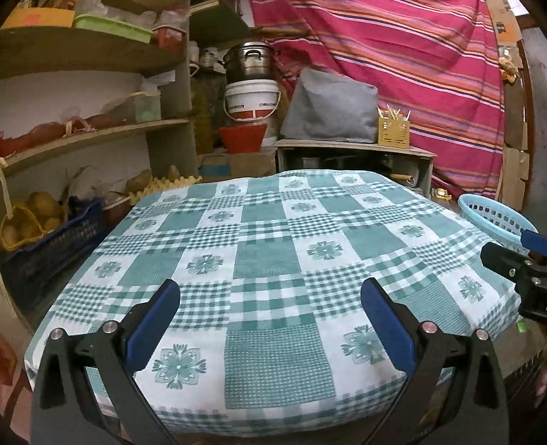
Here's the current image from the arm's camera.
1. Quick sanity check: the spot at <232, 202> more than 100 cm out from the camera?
No
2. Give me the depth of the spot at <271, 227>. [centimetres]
35.9 cm
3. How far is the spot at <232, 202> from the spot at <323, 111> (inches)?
28.9 in
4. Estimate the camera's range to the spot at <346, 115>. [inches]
35.4 in
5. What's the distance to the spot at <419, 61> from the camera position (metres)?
0.870 m
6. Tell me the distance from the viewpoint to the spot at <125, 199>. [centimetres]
55.4 cm
